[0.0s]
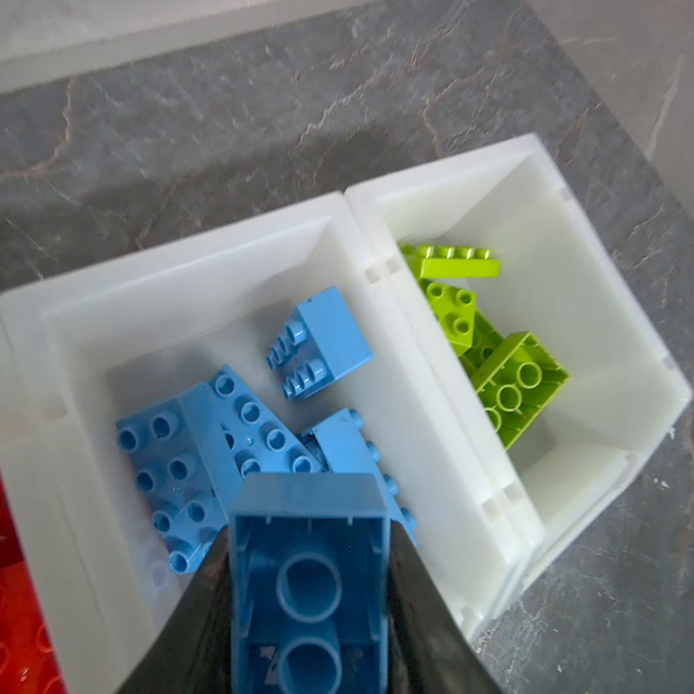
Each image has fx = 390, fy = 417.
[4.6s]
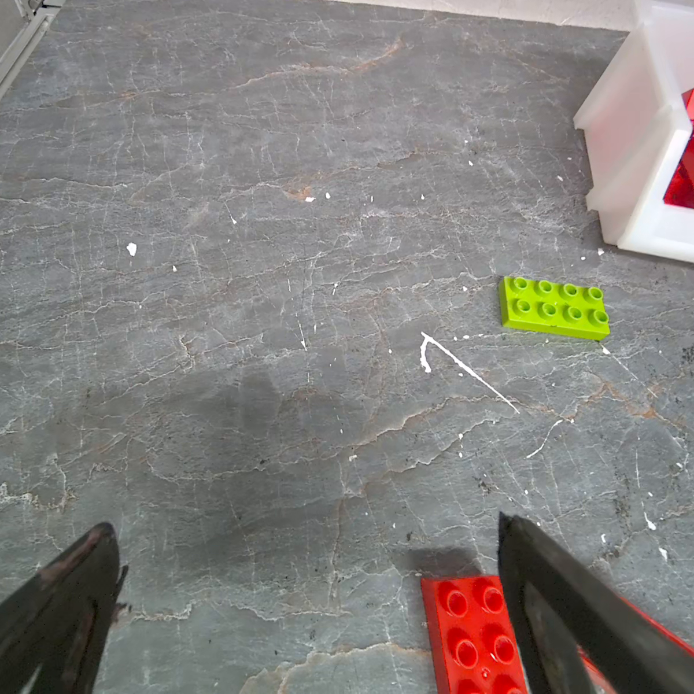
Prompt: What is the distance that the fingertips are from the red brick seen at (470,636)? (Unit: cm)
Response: 11.7

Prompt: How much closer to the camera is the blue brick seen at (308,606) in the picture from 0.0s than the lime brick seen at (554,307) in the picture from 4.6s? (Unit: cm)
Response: 17.0

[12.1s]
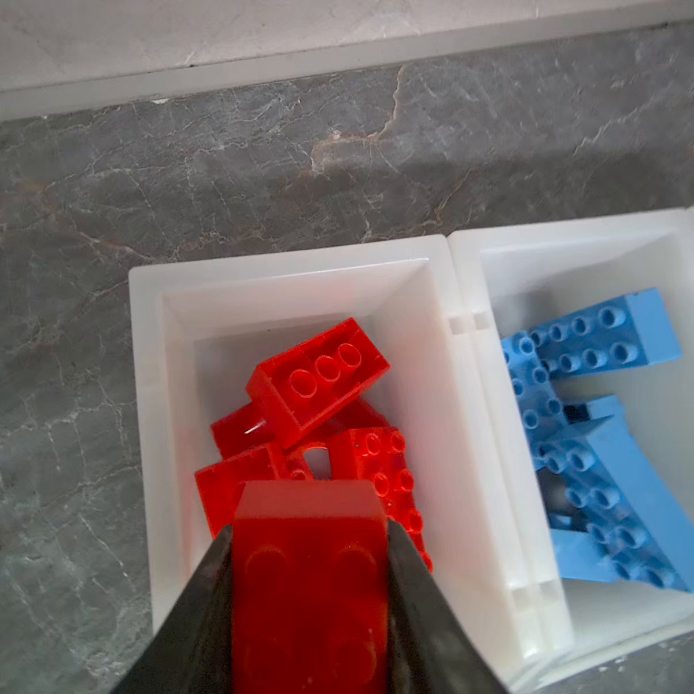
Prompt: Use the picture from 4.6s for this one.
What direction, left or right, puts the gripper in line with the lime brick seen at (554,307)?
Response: right

